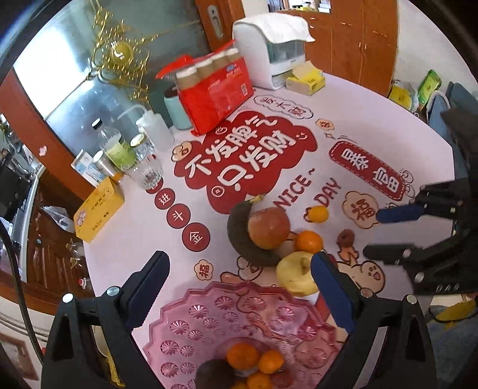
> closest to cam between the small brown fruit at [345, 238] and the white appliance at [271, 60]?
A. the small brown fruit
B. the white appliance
A
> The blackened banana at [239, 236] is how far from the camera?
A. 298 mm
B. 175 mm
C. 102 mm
A
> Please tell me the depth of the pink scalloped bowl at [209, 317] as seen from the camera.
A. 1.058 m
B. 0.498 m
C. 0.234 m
C
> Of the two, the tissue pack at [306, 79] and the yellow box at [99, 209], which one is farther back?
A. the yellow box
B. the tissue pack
B
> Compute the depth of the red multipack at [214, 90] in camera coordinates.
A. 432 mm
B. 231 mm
A
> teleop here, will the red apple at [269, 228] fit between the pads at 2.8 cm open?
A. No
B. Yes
A
